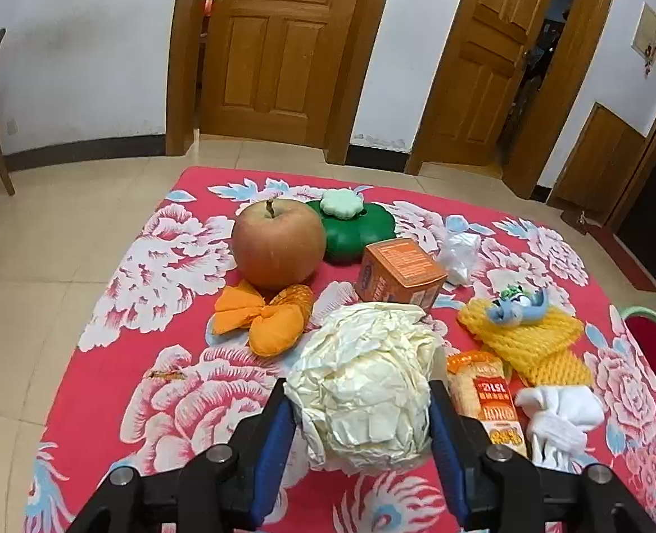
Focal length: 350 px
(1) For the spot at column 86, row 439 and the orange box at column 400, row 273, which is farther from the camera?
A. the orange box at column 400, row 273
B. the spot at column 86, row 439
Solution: A
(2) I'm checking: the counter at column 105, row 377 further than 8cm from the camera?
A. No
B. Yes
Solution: B
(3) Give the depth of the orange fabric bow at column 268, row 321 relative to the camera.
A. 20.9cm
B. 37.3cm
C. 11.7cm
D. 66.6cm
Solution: A
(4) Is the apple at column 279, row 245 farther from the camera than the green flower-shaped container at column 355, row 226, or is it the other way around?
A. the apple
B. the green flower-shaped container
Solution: B
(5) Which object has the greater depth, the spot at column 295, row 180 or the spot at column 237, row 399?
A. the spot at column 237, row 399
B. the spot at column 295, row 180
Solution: B
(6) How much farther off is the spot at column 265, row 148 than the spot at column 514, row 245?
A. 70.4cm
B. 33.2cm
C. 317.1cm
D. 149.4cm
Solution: D
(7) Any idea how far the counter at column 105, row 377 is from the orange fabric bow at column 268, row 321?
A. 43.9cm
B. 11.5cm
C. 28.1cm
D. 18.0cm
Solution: B
